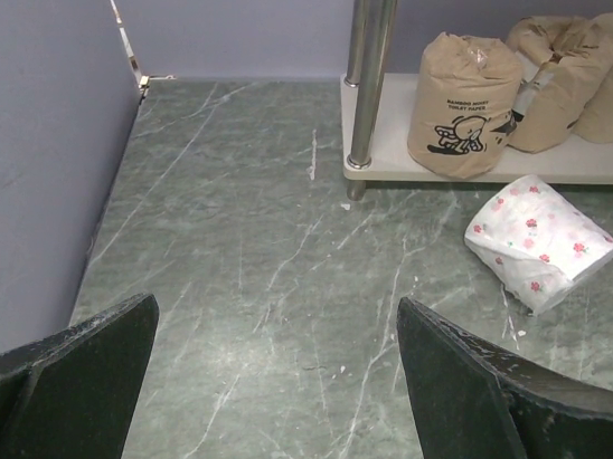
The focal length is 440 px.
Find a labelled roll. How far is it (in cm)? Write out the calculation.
Pixel: (566, 54)
Edge pixels: (560, 17), (564, 140)
Size in the image = √((564 - 560)² + (140 - 17)²) = 123 px
Real size ≈ 13.7 cm
Distance from the camera = focal length · real size / size in the image = 440 · 13.7 / 123 = 49.0 cm
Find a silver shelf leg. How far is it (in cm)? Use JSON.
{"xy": [377, 48], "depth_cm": 41.4}
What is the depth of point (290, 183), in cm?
61.2
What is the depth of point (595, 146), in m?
0.552
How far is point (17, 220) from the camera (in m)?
0.438
